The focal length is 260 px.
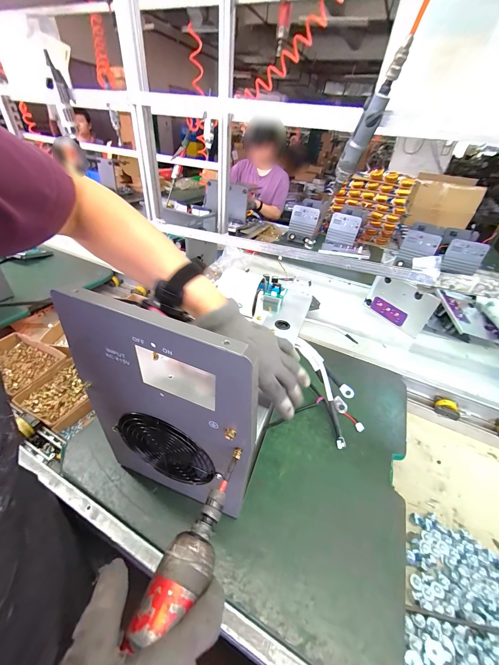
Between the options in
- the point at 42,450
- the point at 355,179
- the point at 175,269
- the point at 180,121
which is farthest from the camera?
the point at 355,179

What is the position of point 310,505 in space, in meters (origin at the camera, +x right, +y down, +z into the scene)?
(0.103, 0.293, 0.435)

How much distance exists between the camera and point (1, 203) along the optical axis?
207 mm

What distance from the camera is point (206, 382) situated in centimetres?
38.5

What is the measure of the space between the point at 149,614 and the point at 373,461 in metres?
0.478

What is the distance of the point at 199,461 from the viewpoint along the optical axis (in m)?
0.335

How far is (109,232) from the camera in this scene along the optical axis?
0.282 metres

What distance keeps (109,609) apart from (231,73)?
4.452 feet

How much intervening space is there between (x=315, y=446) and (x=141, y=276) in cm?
46.3

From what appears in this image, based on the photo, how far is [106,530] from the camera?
398 millimetres

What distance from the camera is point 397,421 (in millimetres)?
606

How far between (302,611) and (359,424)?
0.330 m

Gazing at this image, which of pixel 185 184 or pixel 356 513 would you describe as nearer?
pixel 356 513

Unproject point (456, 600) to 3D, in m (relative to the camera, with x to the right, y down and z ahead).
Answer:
(0.340, 0.441, 0.423)

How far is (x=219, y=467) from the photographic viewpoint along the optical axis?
1.045ft

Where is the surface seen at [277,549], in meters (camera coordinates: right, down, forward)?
(0.042, 0.327, 0.388)

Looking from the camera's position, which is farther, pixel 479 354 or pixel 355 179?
pixel 355 179

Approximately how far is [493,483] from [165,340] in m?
0.810

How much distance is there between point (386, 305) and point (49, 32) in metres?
1.916

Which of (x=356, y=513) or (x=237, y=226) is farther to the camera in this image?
(x=237, y=226)

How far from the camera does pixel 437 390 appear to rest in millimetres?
706

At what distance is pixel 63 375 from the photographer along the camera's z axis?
2.245ft

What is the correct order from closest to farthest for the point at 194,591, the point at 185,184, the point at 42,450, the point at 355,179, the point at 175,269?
the point at 194,591 → the point at 175,269 → the point at 42,450 → the point at 355,179 → the point at 185,184
